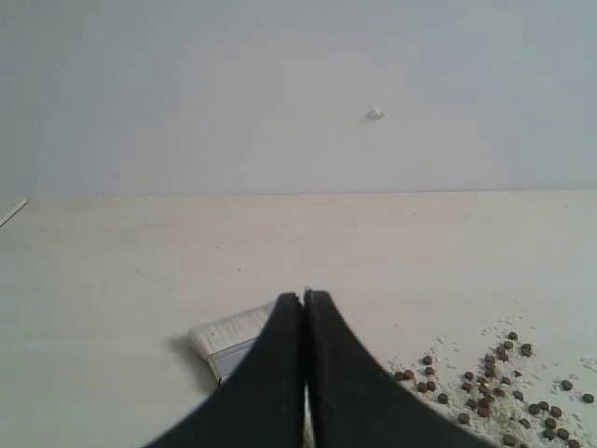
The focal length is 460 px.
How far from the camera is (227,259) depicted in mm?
535

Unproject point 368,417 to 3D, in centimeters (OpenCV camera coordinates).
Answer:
(1.0, 3.0, 6.4)

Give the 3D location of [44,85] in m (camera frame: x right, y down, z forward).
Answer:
(-0.337, -0.157, 0.619)

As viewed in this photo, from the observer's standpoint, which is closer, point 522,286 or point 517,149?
point 522,286

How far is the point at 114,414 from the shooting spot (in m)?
0.340

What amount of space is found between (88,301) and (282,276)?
197 millimetres

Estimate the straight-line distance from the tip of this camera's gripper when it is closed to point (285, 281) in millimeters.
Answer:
379

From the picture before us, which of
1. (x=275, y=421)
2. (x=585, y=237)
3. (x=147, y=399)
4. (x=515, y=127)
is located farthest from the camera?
(x=515, y=127)

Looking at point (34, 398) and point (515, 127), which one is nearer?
point (34, 398)

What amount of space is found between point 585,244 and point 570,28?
285 millimetres

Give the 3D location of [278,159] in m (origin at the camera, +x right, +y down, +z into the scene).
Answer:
(-0.027, -0.066, 0.686)

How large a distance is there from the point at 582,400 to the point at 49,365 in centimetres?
42.6

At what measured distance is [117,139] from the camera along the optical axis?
2.160 ft

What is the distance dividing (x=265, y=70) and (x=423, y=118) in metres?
0.237

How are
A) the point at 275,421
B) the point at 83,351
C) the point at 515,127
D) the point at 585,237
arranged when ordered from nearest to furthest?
the point at 275,421 → the point at 83,351 → the point at 585,237 → the point at 515,127

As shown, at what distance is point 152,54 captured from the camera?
1.992 ft

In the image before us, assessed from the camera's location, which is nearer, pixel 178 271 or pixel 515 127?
pixel 178 271

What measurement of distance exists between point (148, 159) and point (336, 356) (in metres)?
0.638

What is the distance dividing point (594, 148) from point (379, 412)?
0.777 metres

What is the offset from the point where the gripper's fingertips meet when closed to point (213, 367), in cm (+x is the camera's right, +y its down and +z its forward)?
(-7.1, 10.4, 26.2)

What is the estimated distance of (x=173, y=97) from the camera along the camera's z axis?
24.99 inches

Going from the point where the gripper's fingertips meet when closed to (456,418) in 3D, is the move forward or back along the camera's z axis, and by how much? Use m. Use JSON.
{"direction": "forward", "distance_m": 0.220}

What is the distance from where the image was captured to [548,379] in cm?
37.5

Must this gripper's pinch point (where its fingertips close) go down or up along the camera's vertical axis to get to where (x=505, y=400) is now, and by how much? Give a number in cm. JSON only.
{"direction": "down", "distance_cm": 11.9}

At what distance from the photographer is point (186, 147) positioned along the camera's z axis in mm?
668

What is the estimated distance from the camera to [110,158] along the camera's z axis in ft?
2.199

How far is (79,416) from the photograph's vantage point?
1.110 ft
